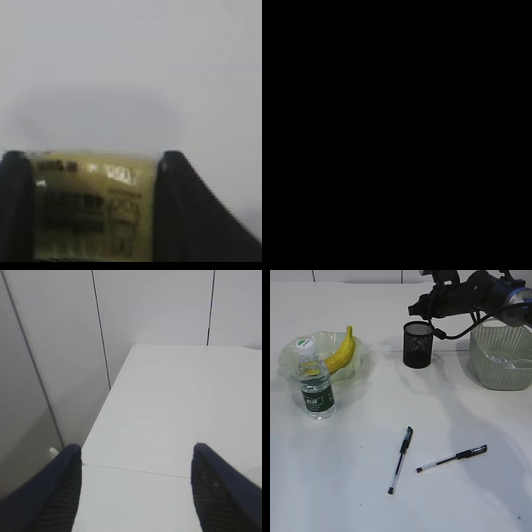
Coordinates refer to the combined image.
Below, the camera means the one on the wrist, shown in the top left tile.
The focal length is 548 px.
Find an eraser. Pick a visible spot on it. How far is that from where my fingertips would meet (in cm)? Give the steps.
Where the fingertips would meet: pixel (91, 166), depth ≈ 12.1 cm
Eraser: pixel (92, 213), depth ≈ 11.3 cm
Forward = object depth - fingertip depth = 11.3 - 12.1 = -0.8 cm
Right of the fingertips ≈ 0.0 cm
Down from the fingertips ≈ 0.8 cm
Distance = sqrt(forward^2 + right^2 + down^2) = sqrt((-0.8)^2 + 0.0^2 + 0.8^2) = 1.1 cm
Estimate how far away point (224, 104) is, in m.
0.33
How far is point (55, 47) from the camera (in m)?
0.36
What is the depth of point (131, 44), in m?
0.36
